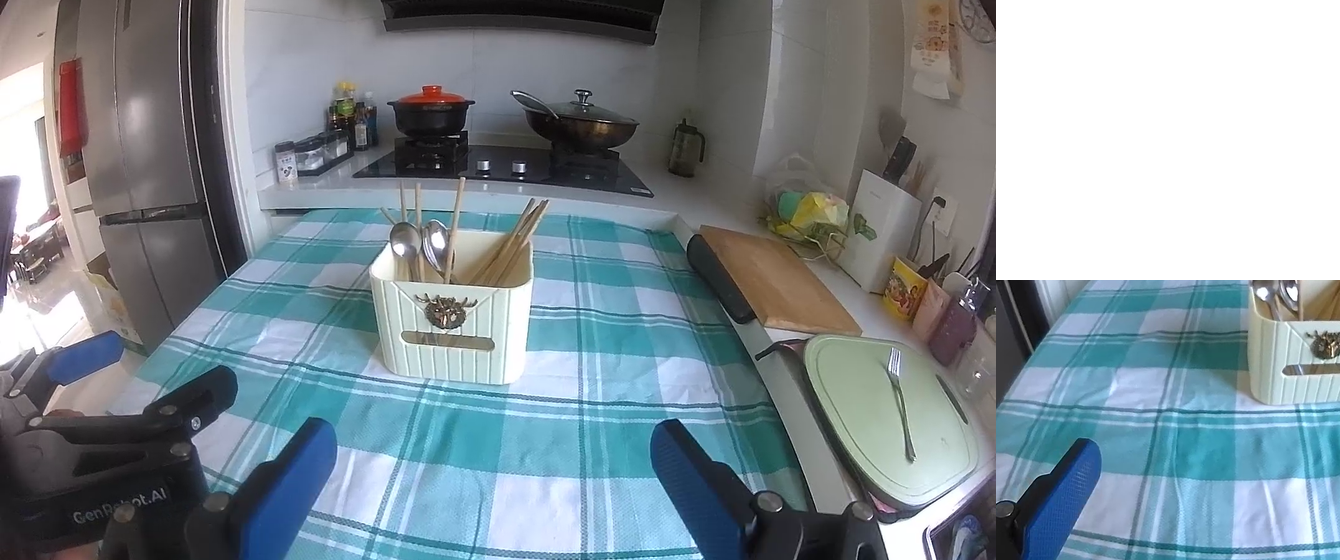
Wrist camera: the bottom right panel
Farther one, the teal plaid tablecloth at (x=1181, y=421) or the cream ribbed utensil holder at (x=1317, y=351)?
teal plaid tablecloth
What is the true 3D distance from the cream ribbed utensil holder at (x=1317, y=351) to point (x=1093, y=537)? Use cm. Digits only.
30.5
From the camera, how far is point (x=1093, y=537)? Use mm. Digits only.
300
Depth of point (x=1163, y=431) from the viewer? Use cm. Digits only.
37.9
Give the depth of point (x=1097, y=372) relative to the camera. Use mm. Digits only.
467
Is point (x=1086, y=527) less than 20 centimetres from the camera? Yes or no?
no
